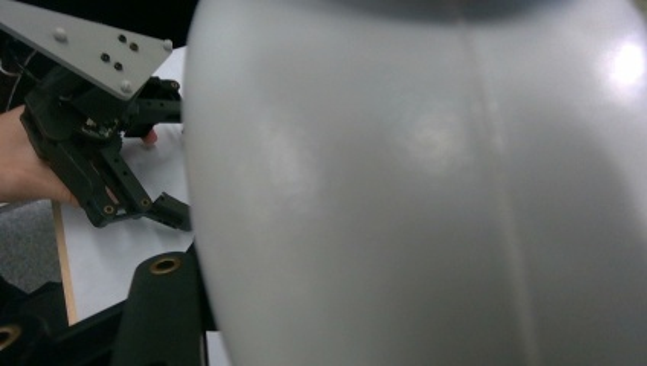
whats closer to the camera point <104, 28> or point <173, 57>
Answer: Point <104, 28>.
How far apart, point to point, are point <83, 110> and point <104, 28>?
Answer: ~5.1 cm.
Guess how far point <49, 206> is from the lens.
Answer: ~106.9 cm.
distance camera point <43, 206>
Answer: ~106.6 cm.
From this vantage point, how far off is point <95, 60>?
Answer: ~17.5 cm.
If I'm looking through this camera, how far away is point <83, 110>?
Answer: ~20.1 cm.
